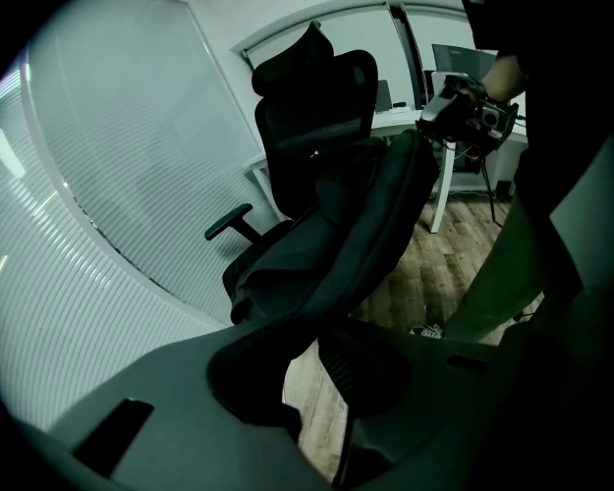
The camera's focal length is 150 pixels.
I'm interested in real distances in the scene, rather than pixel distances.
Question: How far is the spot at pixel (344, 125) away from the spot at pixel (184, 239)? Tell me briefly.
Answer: Roughly 0.827 m in a straight line.

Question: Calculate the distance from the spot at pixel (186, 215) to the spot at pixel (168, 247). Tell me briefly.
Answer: Looks like 0.189 m.

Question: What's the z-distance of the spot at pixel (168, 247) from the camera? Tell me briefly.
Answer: 0.535 m or so.

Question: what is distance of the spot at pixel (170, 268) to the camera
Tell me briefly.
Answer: Around 0.536 m.

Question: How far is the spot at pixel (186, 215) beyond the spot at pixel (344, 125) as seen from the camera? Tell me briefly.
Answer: 0.273 m.

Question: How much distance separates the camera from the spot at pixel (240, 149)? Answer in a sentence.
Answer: The depth is 0.967 m.

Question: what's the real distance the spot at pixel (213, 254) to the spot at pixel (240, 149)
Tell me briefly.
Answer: Somewhere around 0.821 m.

